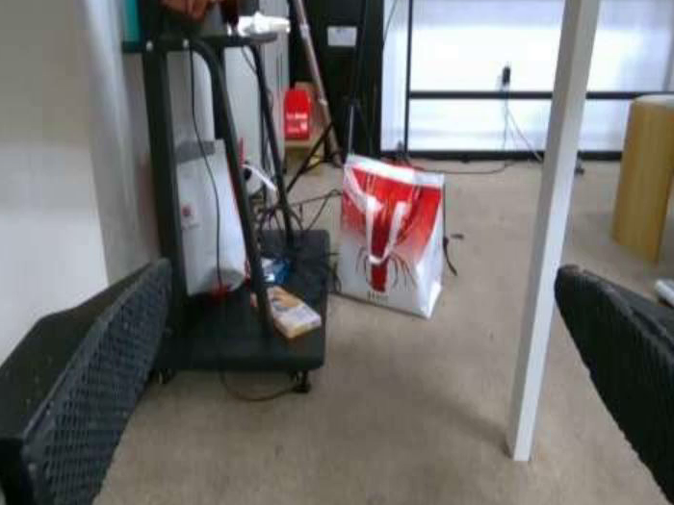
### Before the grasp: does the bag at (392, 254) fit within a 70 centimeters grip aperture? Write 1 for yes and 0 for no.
1

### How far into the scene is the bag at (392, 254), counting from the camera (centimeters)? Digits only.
130.9

